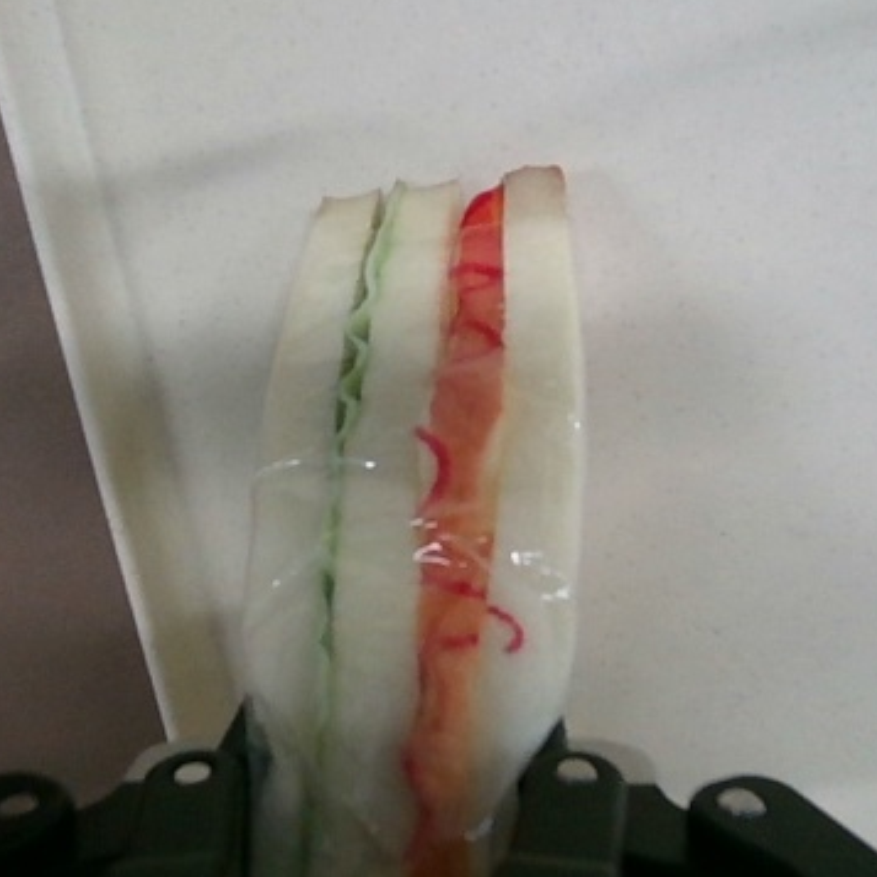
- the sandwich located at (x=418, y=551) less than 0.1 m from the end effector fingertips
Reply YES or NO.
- YES
